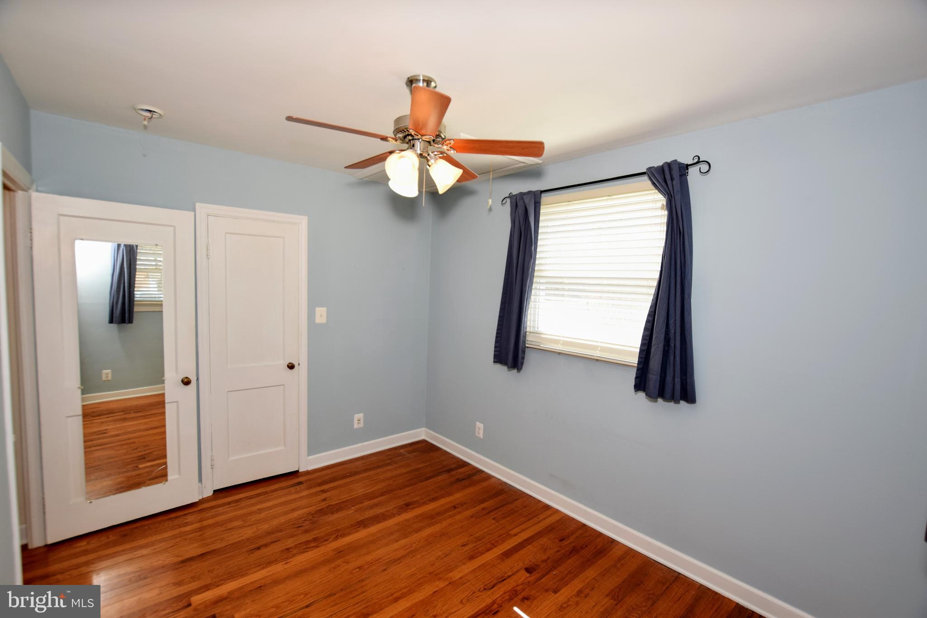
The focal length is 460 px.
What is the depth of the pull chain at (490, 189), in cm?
330.0
